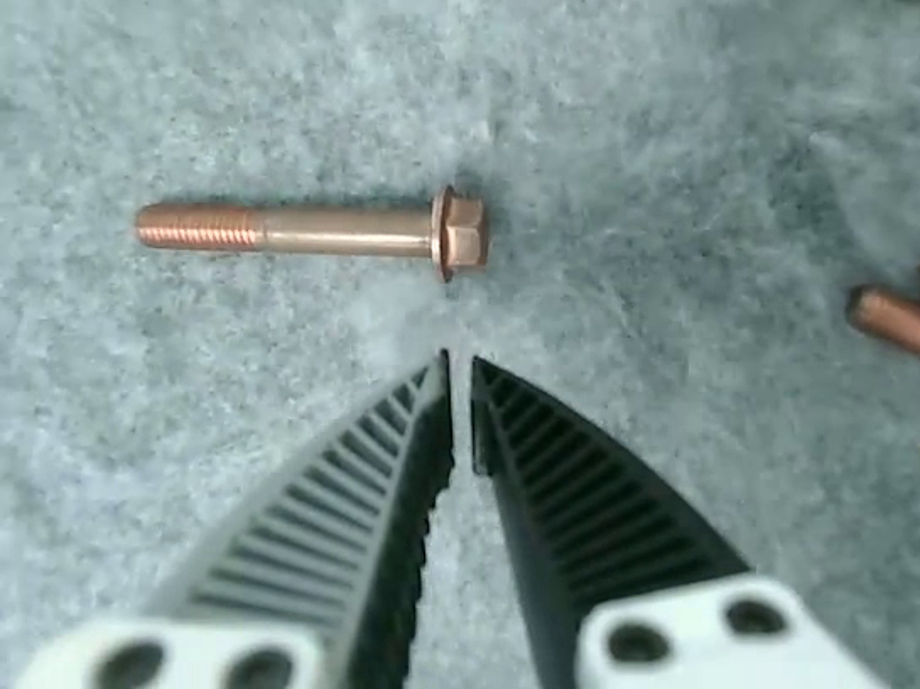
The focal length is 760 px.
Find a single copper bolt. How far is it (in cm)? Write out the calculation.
Pixel: (313, 232)
Edge pixels: (169, 249), (487, 231)
Size in the image = √((487 - 169)² + (249 - 231)²) = 319 px
Physical size ≈ 6.8 cm
Distance from the camera = focal length · physical size / size in the image = 760 · 6.8 / 319 = 16.2 cm
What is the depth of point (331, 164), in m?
0.162
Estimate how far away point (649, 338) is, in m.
0.166
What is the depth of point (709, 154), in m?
0.163
